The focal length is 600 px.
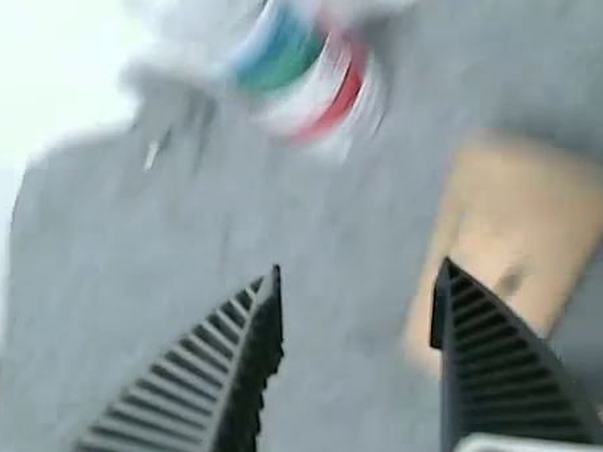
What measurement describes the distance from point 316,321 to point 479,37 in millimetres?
185

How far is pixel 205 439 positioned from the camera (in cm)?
8.5

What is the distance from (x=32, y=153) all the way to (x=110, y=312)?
0.172 metres

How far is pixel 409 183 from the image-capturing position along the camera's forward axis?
1.078 ft

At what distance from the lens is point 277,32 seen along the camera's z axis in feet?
0.849

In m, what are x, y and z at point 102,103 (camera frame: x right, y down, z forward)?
(-0.146, -0.090, 0.445)

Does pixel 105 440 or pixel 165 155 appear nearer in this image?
pixel 105 440

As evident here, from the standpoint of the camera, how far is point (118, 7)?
35.8cm

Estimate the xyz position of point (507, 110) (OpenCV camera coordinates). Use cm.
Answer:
(10.9, -6.1, 31.0)

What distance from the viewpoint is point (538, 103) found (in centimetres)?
30.3

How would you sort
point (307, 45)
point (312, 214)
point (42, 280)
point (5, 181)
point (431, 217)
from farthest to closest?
point (5, 181), point (42, 280), point (312, 214), point (431, 217), point (307, 45)

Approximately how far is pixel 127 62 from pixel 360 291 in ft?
0.729

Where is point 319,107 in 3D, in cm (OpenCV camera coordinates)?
(0.9, -6.1, 30.4)

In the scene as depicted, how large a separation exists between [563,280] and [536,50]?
13.4cm

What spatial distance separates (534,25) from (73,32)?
0.276m

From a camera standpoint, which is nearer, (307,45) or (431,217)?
(307,45)

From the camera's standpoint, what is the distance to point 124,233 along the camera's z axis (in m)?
0.434

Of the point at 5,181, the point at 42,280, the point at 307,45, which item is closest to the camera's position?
the point at 307,45

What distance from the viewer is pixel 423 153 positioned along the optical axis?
0.329 m

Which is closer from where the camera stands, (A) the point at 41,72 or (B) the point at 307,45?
(B) the point at 307,45

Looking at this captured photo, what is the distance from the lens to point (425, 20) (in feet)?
1.156

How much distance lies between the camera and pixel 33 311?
1.506 ft

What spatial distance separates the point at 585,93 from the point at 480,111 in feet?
0.172
